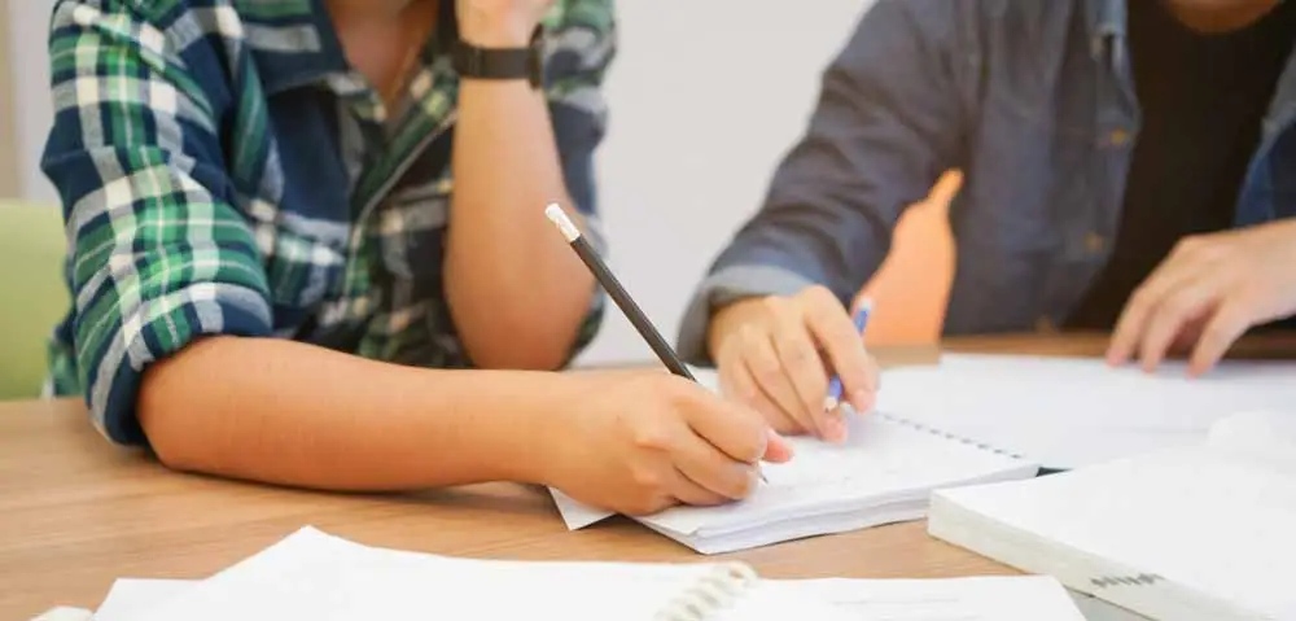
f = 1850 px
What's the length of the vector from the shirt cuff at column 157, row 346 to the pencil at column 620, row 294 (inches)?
Approximately 10 inches.

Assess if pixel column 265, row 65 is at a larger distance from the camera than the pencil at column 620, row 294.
Yes.

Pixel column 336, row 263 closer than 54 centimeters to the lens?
No.

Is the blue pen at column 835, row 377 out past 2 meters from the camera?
No.

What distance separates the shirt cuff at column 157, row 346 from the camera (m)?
Close to 1.01 meters.

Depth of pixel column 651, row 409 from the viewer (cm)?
About 92 centimeters from the camera.

